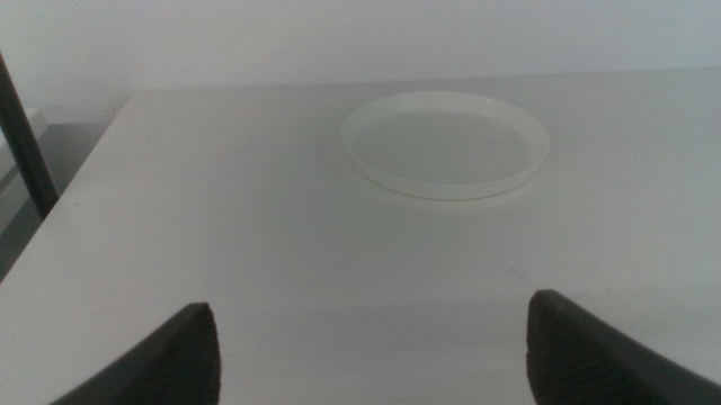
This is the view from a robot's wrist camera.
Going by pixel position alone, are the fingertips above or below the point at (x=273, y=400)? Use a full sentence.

In the 2D image, the fingertips are above the point at (x=273, y=400).

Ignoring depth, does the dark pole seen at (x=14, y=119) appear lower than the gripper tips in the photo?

No.

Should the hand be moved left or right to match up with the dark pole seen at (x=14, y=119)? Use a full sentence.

To line up with the dark pole seen at (x=14, y=119), the gripper must shift left.

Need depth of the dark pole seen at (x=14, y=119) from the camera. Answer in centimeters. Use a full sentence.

The camera sees the dark pole seen at (x=14, y=119) at a depth of 37.0 cm.

